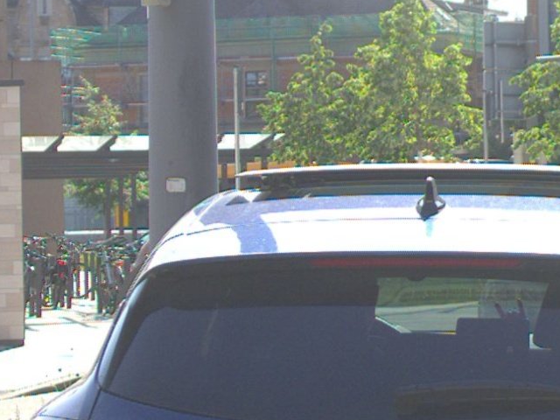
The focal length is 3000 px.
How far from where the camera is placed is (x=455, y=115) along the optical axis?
5264cm

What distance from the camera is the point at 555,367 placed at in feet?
17.9

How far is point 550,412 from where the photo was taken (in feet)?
17.7

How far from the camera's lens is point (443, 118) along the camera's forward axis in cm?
5221

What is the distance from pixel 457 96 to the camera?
51.8 meters
